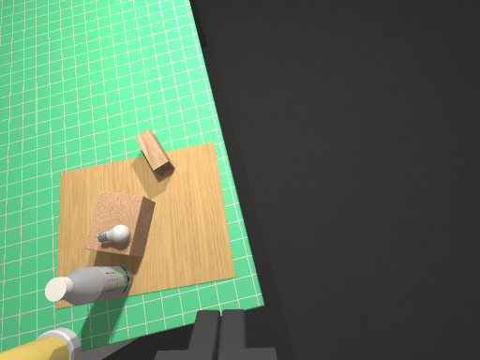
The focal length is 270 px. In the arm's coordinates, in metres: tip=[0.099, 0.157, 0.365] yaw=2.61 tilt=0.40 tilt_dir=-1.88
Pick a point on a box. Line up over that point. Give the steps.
Box: at (125, 215)
Where the gripper would land: (253, 277)
Gap right in the image ≈ -0.227 m
Gap up in the image ≈ 0.115 m
Image right, in the arm's axes = (cos(yaw), sin(yaw)) = (cos(2.61), sin(2.61)) = (-0.862, 0.507)
Image up, in the arm's axes = (-sin(yaw), cos(yaw)) = (-0.507, -0.862)
Move = gap right × image right + gap up × image up = -0.227 × (-0.862, 0.507) + 0.115 × (-0.507, -0.862) = (0.137, -0.214) m
Goal = tip + move = (0.099, 0.157) + (0.137, -0.214) = (0.236, -0.057) m
Distance to move = √(0.137² + (-0.214)²) = 0.254 m
Lined up before moving (within 0.02 m)? 0.254 ≥ 0.02, so no
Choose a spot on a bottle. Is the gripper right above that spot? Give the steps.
Bottle: at (90, 285)
Where the gripper would land: (253, 277)
Gap right in the image ≈ -0.234 m
Gap up in the image ≈ 0.002 m
Image right, in the arm's axes = (cos(yaw), sin(yaw)) = (cos(2.61), sin(2.61)) = (-0.862, 0.507)
Image up, in the arm's axes = (-sin(yaw), cos(yaw)) = (-0.507, -0.862)
Move = gap right × image right + gap up × image up = -0.234 × (-0.862, 0.507) + 0.002 × (-0.507, -0.862) = (0.201, -0.120) m
Goal = tip + move = (0.099, 0.157) + (0.201, -0.120) = (0.300, 0.037) m
Distance to move = √(0.201² + (-0.120)²) = 0.234 m
Lined up (within 0.02 m)? 0.234 ≥ 0.02, so no
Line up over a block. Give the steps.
Block: at (155, 153)
Where the gripper would land: (253, 277)
Gap right in the image ≈ -0.186 m
Gap up in the image ≈ 0.241 m
Image right, in the arm's axes = (cos(yaw), sin(yaw)) = (cos(2.61), sin(2.61)) = (-0.862, 0.507)
Image up, in the arm's axes = (-sin(yaw), cos(yaw)) = (-0.507, -0.862)
Move = gap right × image right + gap up × image up = -0.186 × (-0.862, 0.507) + 0.241 × (-0.507, -0.862) = (0.038, -0.302) m
Goal = tip + move = (0.099, 0.157) + (0.038, -0.302) = (0.137, -0.145) m
Distance to move = √(0.038² + (-0.302)²) = 0.304 m
Lined up before moving (within 0.02 m)? 0.304 ≥ 0.02, so no
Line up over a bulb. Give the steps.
Bulb: at (115, 234)
Where the gripper would land: (253, 277)
Gap right in the image ≈ -0.223 m
Gap up in the image ≈ 0.077 m
Image right, in the arm's axes = (cos(yaw), sin(yaw)) = (cos(2.61), sin(2.61)) = (-0.862, 0.507)
Image up, in the arm's axes = (-sin(yaw), cos(yaw)) = (-0.507, -0.862)
Move = gap right × image right + gap up × image up = -0.223 × (-0.862, 0.507) + 0.077 × (-0.507, -0.862) = (0.153, -0.179) m
Goal = tip + move = (0.099, 0.157) + (0.153, -0.179) = (0.252, -0.022) m
Distance to move = √(0.153² + (-0.179)²) = 0.235 m
Lined up before moving (within 0.02 m)? 0.235 ≥ 0.02, so no
